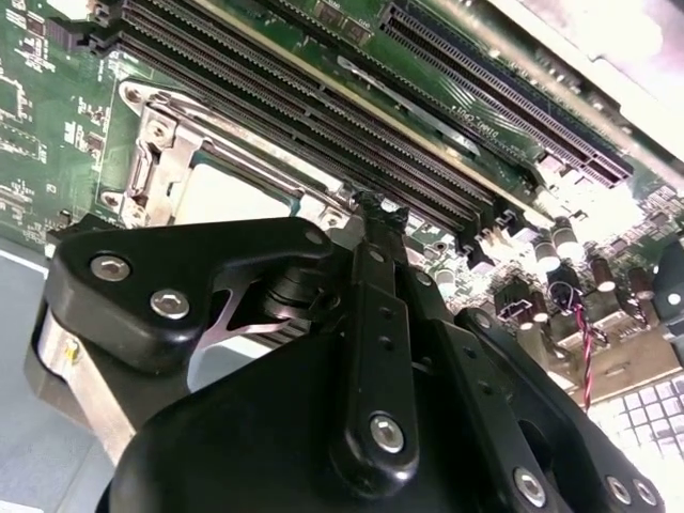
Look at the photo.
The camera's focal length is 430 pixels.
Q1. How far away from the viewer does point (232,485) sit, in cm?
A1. Its depth is about 5.4 cm.

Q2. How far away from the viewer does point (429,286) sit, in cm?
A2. Its depth is about 12.2 cm.

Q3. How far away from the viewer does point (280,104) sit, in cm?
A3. Its depth is about 13.5 cm.

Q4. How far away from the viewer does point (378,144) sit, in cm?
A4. Its depth is about 14.1 cm.

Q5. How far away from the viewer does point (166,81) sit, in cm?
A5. Its depth is about 13.8 cm.

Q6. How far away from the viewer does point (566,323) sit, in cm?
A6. Its depth is about 18.4 cm.

